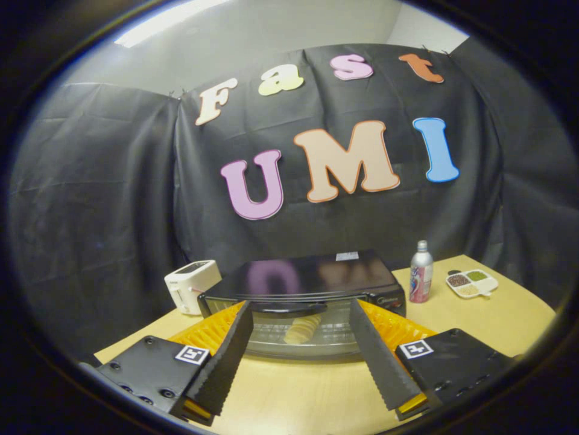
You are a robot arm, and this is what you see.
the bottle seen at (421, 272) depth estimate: 40.4 cm.
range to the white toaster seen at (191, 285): 50.9 cm.
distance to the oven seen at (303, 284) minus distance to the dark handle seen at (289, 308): 6.4 cm.
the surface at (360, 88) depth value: 63.1 cm.
